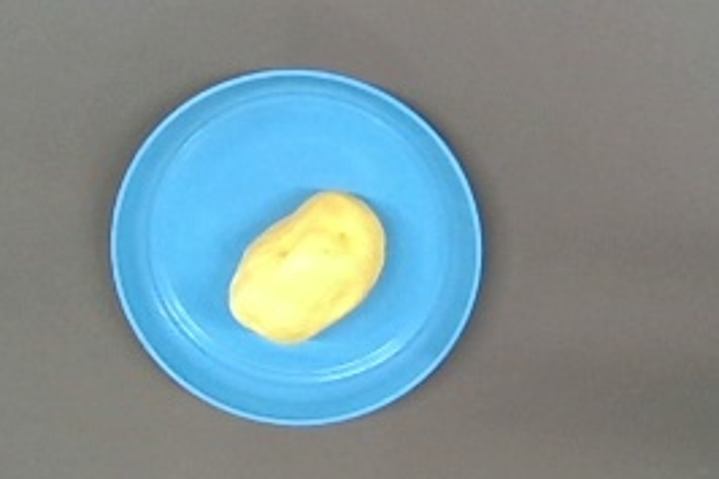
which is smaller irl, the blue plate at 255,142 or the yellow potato the yellow potato
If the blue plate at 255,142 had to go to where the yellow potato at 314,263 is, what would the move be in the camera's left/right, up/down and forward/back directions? right by 3.5 cm; down by 6.4 cm; back by 2.6 cm
